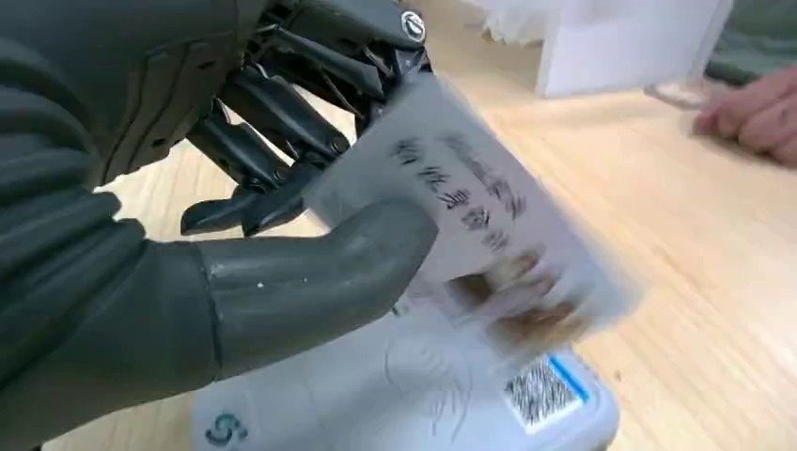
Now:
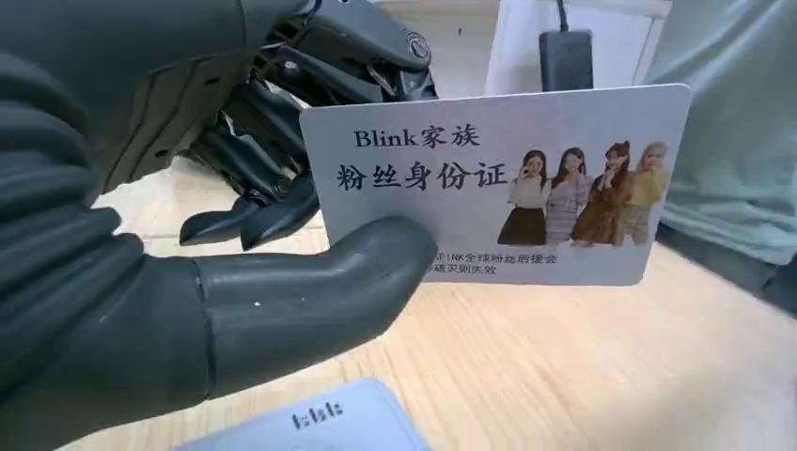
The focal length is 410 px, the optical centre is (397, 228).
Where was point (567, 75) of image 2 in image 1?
out of view
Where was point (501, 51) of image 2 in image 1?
out of view
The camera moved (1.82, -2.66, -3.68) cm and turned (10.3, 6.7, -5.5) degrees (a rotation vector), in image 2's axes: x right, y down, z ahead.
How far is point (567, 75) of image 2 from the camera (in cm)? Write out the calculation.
In image 1: out of view, so can't triangulate
Depth by eye ≈ 35.9 cm
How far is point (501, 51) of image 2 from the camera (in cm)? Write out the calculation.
In image 1: out of view, so can't triangulate
Depth by eye ≈ 38.4 cm
